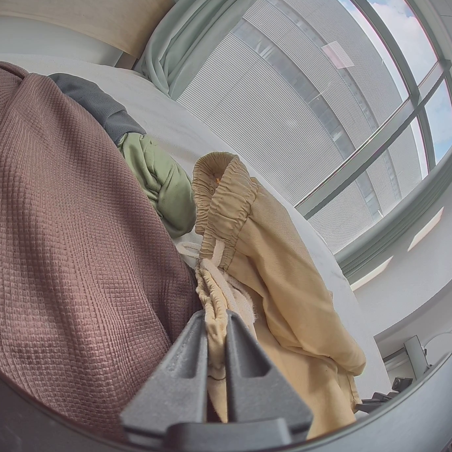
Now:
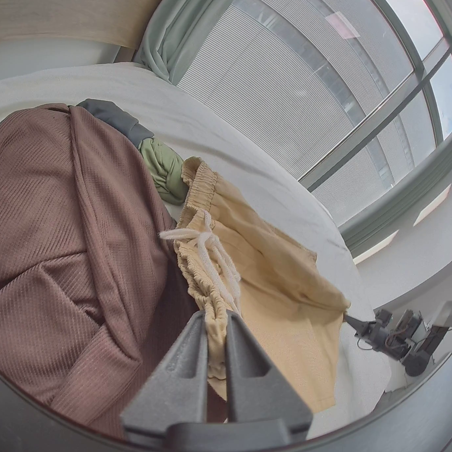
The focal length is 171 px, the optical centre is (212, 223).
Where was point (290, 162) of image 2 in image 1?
[285, 189]
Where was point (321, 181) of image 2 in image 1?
[317, 209]
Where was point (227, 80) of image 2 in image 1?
[227, 100]
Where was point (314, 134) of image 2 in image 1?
[311, 161]
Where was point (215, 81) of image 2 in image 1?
[215, 100]
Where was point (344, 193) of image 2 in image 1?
[338, 221]
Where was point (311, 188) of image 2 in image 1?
[306, 216]
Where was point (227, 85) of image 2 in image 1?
[227, 105]
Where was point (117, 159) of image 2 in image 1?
[76, 151]
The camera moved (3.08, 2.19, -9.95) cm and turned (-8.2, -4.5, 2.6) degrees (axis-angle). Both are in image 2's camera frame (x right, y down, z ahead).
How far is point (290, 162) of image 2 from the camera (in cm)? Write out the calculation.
In image 1: (285, 189)
Lens distortion: too large to triangulate
Depth by eye ≈ 133.0 cm
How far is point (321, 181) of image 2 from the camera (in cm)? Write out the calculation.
In image 1: (317, 209)
Lens distortion: too large to triangulate
Depth by eye ≈ 128.2 cm
